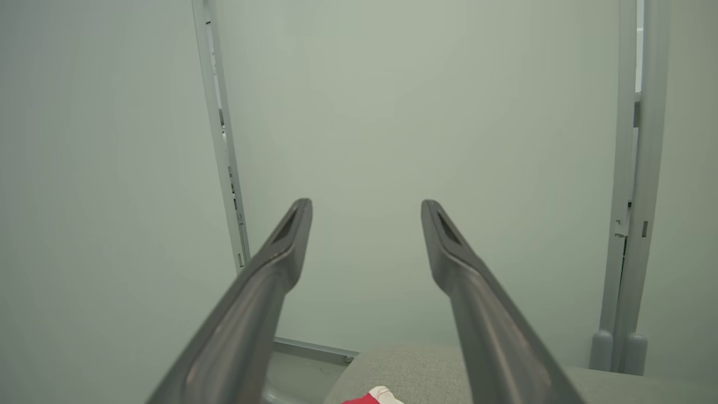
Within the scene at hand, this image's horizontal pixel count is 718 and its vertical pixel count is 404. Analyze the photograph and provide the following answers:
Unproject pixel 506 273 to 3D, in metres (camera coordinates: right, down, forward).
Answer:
(0.354, 0.192, 0.647)

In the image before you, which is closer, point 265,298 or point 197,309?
point 265,298

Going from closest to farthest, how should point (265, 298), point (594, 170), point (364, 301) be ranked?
1. point (265, 298)
2. point (594, 170)
3. point (364, 301)

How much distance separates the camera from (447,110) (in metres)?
0.627

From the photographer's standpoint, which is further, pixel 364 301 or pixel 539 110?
pixel 364 301

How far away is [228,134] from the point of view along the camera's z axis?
804mm

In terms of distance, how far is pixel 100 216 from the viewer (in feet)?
1.907

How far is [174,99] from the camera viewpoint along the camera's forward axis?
1.814ft

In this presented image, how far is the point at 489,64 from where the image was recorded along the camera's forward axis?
58.0 cm

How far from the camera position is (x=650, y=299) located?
21.71 inches

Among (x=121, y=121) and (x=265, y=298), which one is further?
(x=121, y=121)

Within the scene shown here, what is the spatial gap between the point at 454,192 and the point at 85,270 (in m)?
0.846

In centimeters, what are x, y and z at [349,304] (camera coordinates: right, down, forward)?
(-2.8, 33.5, 81.9)

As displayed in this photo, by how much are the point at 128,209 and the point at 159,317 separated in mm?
256

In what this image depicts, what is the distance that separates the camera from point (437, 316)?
72.8cm

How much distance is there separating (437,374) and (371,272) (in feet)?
1.304

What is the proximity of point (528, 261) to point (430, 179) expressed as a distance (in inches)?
11.57

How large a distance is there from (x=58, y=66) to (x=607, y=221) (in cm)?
120.5

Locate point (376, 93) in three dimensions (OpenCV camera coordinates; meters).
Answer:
(0.045, -0.247, 0.674)

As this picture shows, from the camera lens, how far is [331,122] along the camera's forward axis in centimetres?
72.7

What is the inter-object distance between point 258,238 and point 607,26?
100.7 centimetres

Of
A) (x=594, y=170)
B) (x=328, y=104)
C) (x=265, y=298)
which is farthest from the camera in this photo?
(x=328, y=104)

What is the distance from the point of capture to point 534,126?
1.881 ft
